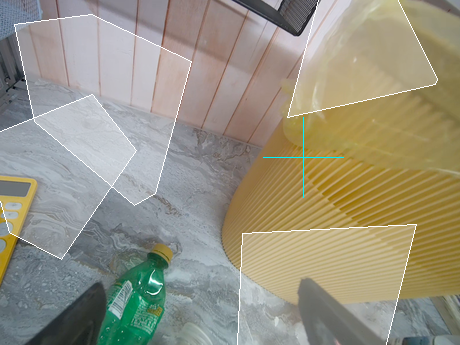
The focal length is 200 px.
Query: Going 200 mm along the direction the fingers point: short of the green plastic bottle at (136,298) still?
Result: no
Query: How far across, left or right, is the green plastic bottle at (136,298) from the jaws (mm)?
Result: left 75 mm
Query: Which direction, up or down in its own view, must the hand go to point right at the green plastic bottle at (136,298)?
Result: down
